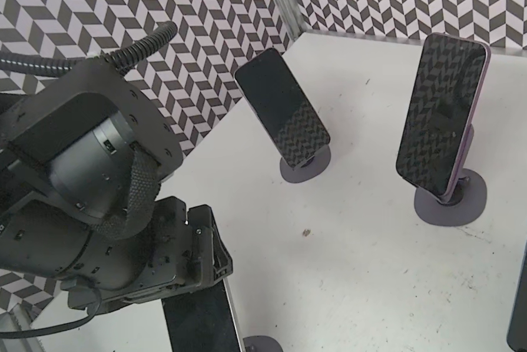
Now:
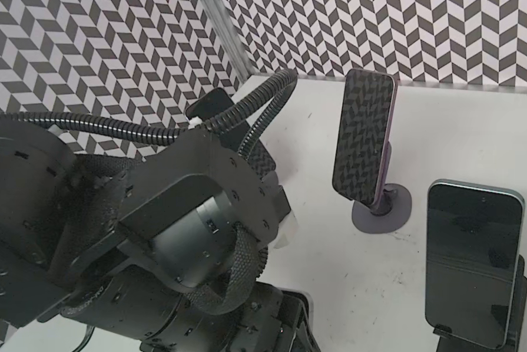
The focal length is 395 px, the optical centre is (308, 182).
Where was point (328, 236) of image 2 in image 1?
[385, 224]
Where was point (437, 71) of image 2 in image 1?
[522, 35]
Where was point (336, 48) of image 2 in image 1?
[402, 4]
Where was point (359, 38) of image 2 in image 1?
out of view
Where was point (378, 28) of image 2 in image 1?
out of view
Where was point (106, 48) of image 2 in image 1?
[149, 0]
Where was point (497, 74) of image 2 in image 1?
out of view
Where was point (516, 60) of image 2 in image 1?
out of view
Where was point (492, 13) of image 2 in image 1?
out of view
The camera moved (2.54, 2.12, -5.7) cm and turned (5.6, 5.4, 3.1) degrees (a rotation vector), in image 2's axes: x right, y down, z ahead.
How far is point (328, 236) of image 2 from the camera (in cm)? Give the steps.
Match in image 1: (385, 224)
Lens distortion: small
Without the rotation = (385, 224) rotated by (-5.6, -5.4, -3.1) degrees = (351, 259)
Parallax in x = 351 - 328 = 23 px
Pixels from centre = 351 - 308 = 43 px
Depth = (focal length · move right - pixels from centre · move ahead) / parallax = (395 · 2.54 - 43 · (-5.7)) / 23 = (1003.3 - (-245.1)) / 23 = 1248.4 / 23 = 54.3 cm
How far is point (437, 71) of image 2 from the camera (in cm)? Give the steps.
Match in image 1: (522, 35)
Lens distortion: small, but non-square pixels can throw off triangulation
Estimated depth ≈ 66.6 cm
